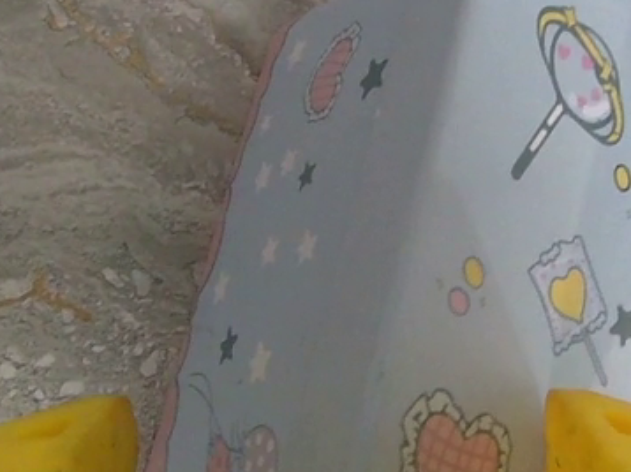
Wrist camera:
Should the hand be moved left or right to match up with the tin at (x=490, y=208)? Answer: right
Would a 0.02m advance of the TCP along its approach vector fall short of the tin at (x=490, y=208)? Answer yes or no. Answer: no
